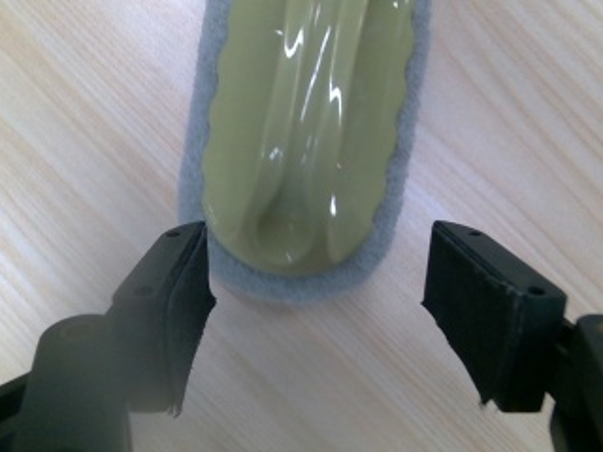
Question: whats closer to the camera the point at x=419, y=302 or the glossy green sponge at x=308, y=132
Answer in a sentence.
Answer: Weighing the point at x=419, y=302 against the glossy green sponge at x=308, y=132 for camera distance, the nearer is the glossy green sponge at x=308, y=132.

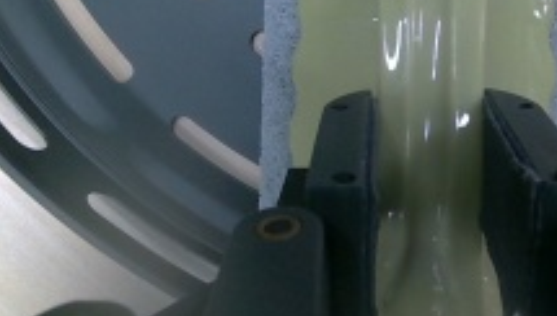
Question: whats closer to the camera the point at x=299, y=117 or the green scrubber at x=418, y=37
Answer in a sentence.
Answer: Weighing the point at x=299, y=117 against the green scrubber at x=418, y=37 for camera distance, the nearer is the green scrubber at x=418, y=37.

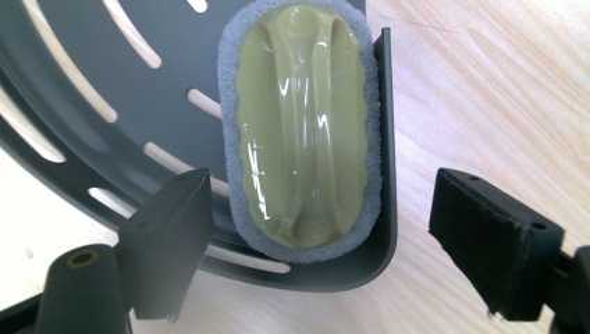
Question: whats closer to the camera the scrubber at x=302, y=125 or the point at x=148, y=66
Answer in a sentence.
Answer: Weighing the scrubber at x=302, y=125 against the point at x=148, y=66 for camera distance, the nearer is the scrubber at x=302, y=125.

